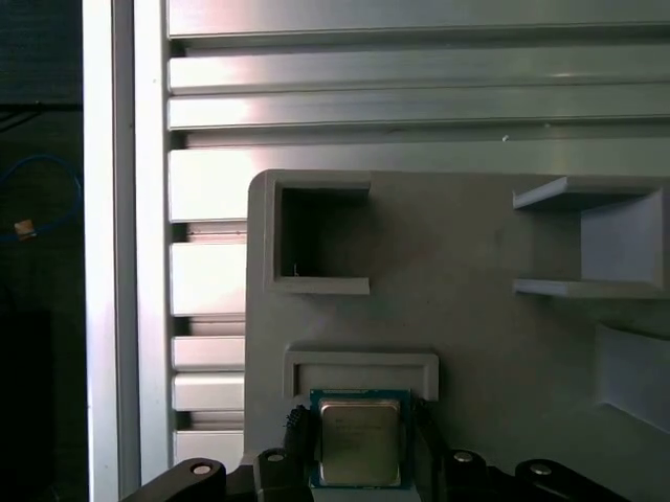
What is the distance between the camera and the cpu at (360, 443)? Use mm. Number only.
146
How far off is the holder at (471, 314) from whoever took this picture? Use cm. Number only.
16.7
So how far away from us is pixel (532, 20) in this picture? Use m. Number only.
0.175
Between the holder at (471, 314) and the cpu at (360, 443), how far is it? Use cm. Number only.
6.7
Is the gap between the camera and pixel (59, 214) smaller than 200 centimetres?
Yep.
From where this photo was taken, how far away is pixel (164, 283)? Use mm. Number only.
177
